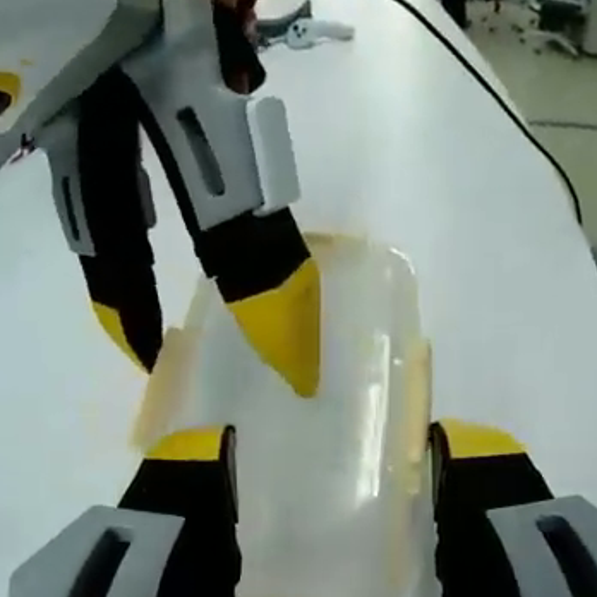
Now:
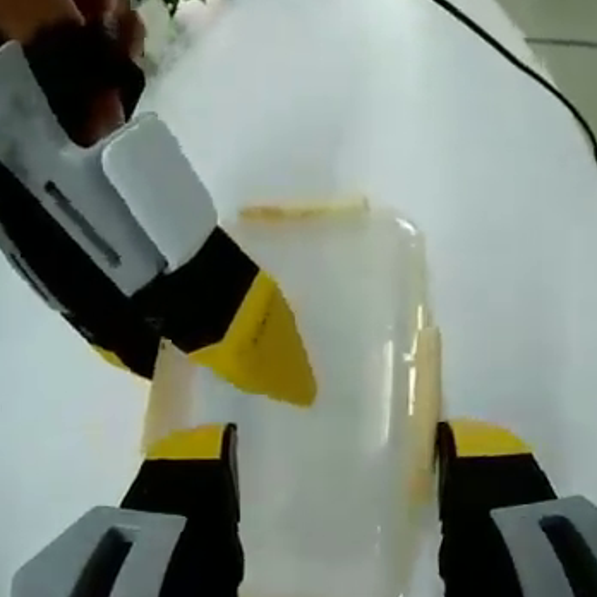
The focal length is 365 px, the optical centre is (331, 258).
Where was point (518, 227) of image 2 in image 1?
[504, 267]
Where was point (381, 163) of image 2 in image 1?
[384, 208]
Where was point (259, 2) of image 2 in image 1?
[280, 60]
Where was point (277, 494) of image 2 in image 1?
[263, 497]
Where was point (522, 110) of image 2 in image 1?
[512, 171]
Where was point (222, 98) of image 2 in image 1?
hidden
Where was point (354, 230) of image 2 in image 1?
[356, 262]
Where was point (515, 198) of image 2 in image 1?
[502, 243]
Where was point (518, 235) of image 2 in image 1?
[503, 274]
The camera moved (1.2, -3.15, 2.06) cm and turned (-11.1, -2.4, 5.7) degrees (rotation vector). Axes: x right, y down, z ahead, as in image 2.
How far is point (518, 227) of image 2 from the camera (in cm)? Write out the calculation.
Match in image 1: (504, 267)
Lens distortion: too large to triangulate
Depth by eye ≈ 20.5 cm
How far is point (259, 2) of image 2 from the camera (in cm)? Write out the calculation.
Match in image 1: (280, 60)
Lens distortion: too large to triangulate
Depth by eye ≈ 49.5 cm
